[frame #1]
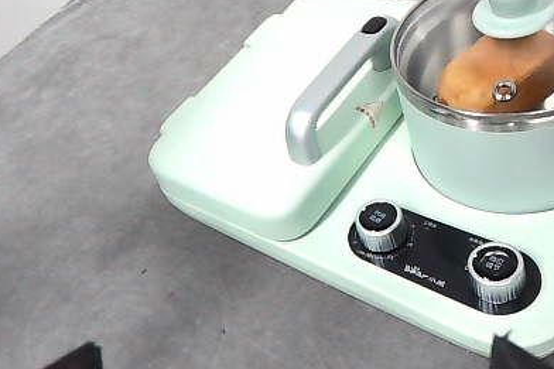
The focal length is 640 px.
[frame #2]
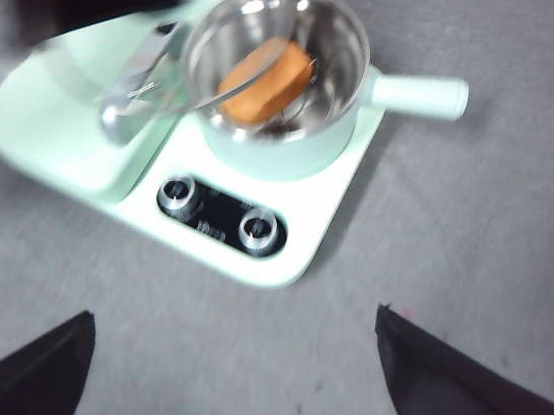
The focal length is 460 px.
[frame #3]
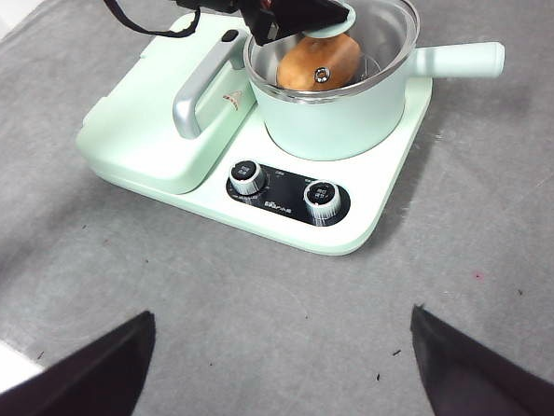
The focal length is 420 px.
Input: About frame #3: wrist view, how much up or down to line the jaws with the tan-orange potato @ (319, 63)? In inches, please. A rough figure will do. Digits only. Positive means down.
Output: -3
